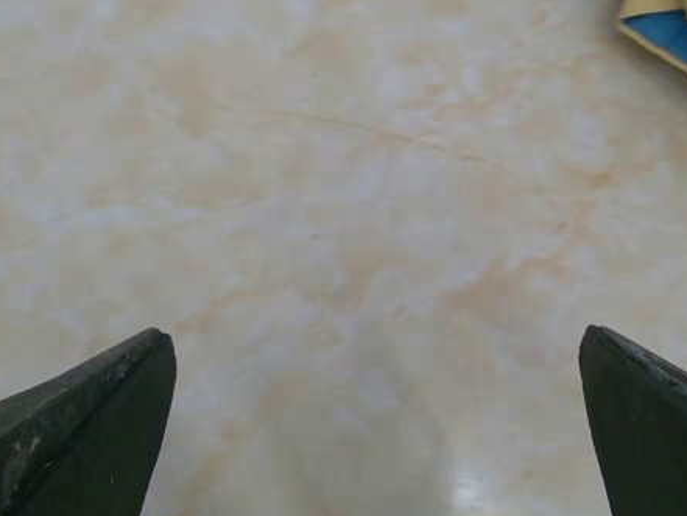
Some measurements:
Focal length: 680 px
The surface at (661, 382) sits 11 cm from the camera.
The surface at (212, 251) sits 26 cm from the camera.
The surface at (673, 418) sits 10 cm from the camera.
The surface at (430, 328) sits 25 cm from the camera.
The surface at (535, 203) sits 27 cm from the camera.
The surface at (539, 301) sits 25 cm from the camera.
